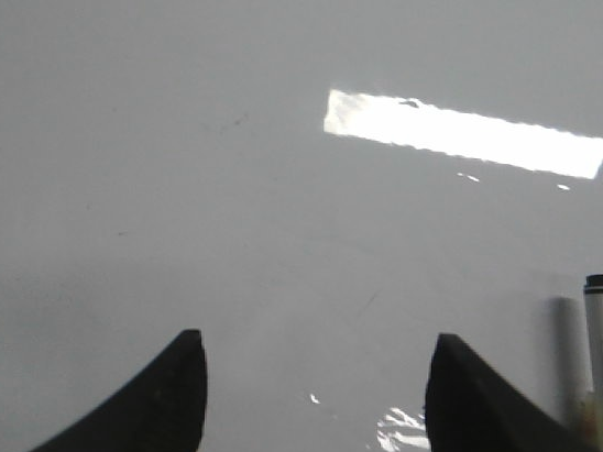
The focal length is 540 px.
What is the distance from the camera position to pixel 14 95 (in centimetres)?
24.9

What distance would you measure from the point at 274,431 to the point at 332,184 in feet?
0.368

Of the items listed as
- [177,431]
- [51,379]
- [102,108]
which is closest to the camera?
[177,431]

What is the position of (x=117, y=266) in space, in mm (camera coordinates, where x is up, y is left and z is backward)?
(-17, 79, -238)

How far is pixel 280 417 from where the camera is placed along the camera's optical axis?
0.758 feet

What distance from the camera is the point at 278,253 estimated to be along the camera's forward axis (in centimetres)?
24.7

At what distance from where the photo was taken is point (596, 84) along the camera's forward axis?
286mm

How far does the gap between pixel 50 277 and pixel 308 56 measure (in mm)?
157

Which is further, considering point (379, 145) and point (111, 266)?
point (379, 145)

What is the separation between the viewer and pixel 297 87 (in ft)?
0.875

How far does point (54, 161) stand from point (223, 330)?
0.106 metres

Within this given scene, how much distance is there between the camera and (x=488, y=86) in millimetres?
279

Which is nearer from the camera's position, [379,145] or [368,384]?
[368,384]

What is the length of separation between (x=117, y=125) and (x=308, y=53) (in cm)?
9.9

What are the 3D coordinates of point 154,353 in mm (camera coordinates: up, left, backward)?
(-53, 61, -231)

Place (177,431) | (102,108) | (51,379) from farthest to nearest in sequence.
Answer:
(102,108), (51,379), (177,431)

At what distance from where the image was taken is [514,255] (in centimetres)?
25.9

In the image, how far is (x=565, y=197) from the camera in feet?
0.883

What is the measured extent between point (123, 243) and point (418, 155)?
0.472ft

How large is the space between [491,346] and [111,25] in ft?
0.765

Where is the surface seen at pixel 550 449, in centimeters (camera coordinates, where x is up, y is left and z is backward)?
(-3.0, -3.4, -7.3)

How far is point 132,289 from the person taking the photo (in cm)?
23.6
